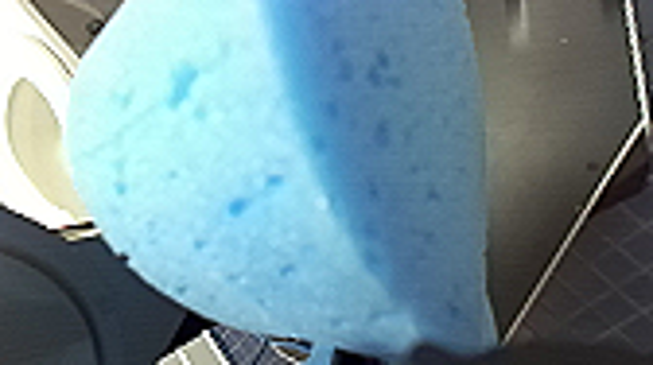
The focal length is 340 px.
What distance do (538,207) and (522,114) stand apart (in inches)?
3.90

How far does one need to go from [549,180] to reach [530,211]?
37mm

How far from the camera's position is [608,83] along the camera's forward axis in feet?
1.053

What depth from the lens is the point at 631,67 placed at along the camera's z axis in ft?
1.032

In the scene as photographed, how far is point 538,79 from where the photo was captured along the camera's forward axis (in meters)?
0.347

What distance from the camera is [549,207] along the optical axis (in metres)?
0.347

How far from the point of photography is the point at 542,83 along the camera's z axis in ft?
1.133

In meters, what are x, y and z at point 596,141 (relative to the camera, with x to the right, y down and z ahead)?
(0.271, -0.043, 0.327)

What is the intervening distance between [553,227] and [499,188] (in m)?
0.064

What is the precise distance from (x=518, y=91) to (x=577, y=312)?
0.505 m

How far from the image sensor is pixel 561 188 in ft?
1.120

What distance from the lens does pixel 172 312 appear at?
0.171 m

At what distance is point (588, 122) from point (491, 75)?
0.336 feet

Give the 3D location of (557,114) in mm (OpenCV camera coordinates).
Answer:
(242, -72, 340)

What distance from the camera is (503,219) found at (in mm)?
367

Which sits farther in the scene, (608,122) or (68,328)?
(608,122)

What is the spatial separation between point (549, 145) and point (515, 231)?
0.095 metres

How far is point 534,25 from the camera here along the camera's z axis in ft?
1.143

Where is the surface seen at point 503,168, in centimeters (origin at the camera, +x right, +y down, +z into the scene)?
(20.1, -1.8, 36.5)
